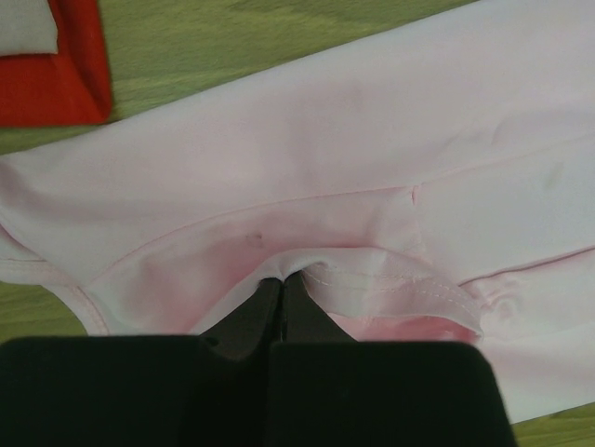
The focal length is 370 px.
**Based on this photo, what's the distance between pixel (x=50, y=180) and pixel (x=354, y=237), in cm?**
roughly 15.8 cm

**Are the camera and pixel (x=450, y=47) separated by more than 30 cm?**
no

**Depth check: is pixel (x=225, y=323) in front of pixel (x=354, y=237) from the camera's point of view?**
yes

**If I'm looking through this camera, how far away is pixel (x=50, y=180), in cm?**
roughly 18.0 cm

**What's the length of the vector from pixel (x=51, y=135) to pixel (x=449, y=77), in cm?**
roughly 20.7 cm

